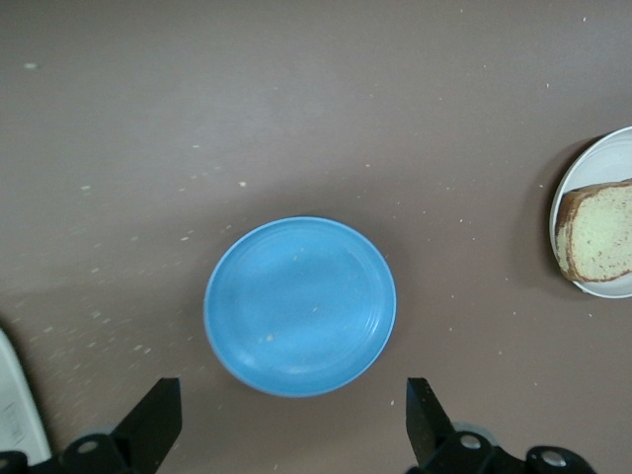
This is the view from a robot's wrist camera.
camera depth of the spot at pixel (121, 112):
36 cm
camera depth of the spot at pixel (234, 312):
40 cm
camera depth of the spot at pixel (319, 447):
46 cm
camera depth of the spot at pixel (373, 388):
46 cm
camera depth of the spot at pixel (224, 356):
40 cm
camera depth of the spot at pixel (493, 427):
50 cm
